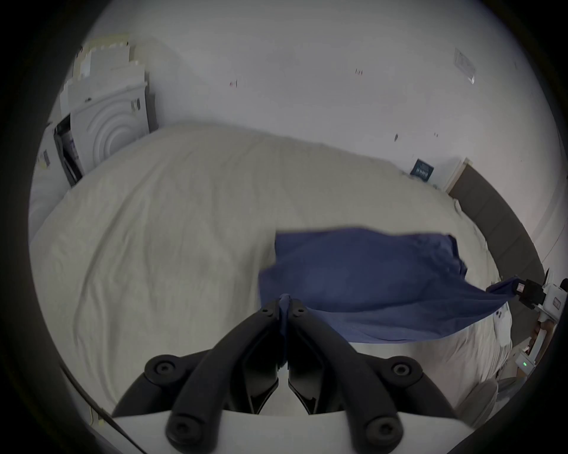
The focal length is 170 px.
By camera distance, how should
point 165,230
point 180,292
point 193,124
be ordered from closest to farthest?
point 180,292 < point 165,230 < point 193,124

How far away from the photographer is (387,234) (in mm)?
375

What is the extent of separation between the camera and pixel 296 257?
0.284 meters

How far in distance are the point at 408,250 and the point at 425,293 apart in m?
0.118

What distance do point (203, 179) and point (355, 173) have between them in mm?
535

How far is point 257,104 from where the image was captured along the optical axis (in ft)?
2.491

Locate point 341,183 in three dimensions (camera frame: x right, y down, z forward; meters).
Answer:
(0.185, -0.144, 0.514)

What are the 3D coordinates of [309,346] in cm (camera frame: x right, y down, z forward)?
(1.1, 5.4, 6.3)

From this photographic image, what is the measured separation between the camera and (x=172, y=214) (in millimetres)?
306

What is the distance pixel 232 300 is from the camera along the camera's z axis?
225 millimetres

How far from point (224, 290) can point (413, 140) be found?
3.882ft

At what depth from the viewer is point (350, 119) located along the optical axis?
747mm

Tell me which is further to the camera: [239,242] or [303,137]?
[303,137]

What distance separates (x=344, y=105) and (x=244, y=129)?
22.27 inches

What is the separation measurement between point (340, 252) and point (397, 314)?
0.161 metres

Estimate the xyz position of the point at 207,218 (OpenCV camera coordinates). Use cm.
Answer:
(-15.6, -1.8, 31.8)

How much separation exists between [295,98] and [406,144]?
70.9 centimetres

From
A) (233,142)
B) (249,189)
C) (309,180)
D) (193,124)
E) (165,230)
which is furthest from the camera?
(193,124)

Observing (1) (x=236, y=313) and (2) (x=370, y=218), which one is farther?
(2) (x=370, y=218)

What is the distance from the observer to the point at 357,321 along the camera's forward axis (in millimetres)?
221

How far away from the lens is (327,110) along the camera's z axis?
29.08 inches

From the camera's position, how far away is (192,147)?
53.5 cm

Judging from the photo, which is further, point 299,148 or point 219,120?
point 219,120
